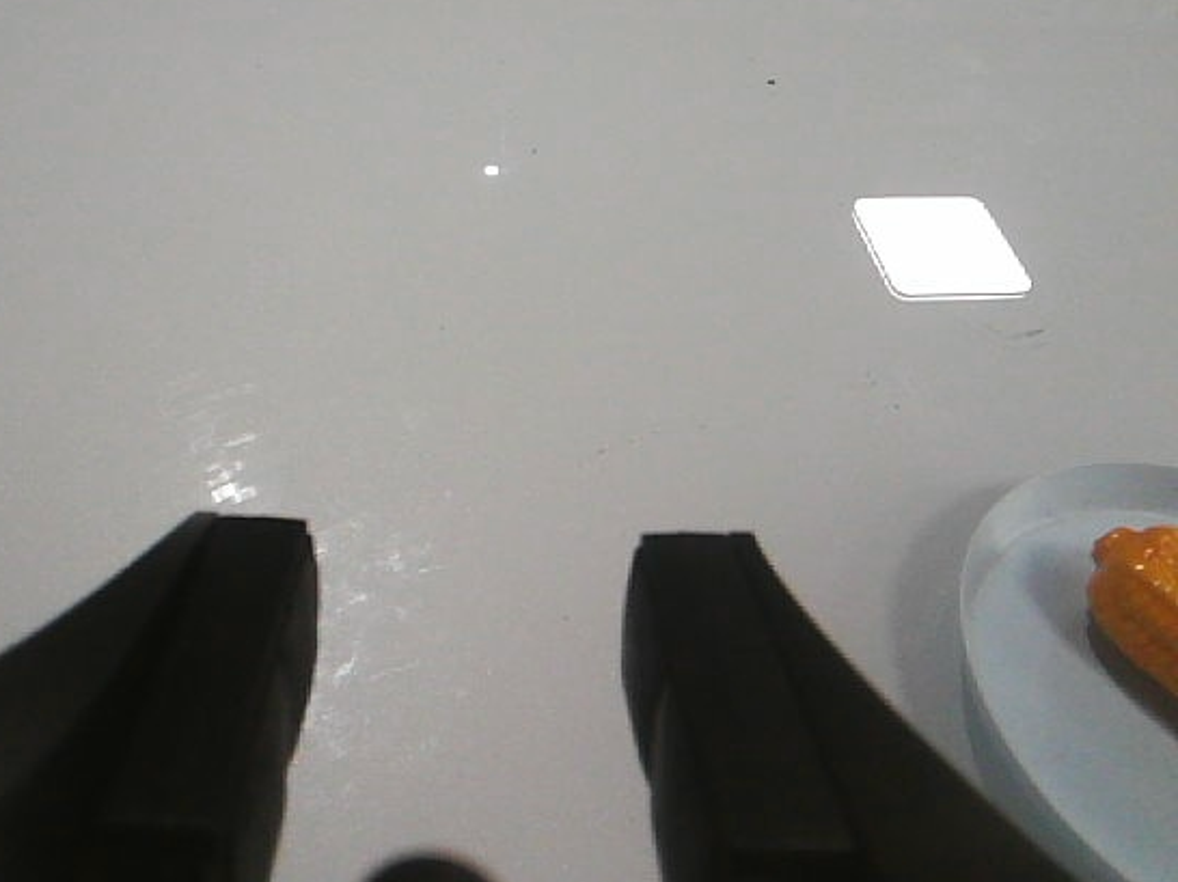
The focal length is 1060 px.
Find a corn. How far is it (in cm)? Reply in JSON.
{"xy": [1131, 587], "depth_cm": 35.9}
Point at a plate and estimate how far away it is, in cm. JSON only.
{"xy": [1075, 745], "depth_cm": 35.5}
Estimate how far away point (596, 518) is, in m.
0.411
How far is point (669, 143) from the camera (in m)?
0.589
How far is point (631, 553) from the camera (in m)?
0.397
